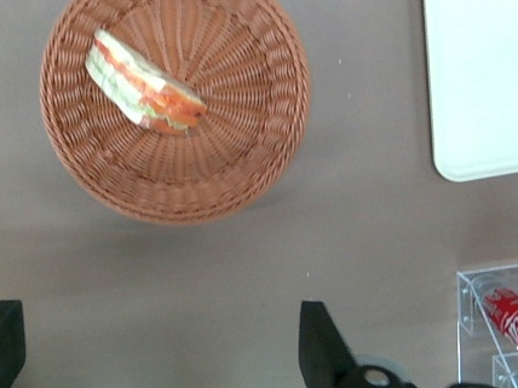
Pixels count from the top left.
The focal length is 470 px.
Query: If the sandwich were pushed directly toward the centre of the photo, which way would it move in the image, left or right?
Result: right
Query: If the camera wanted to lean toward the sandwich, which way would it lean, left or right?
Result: left
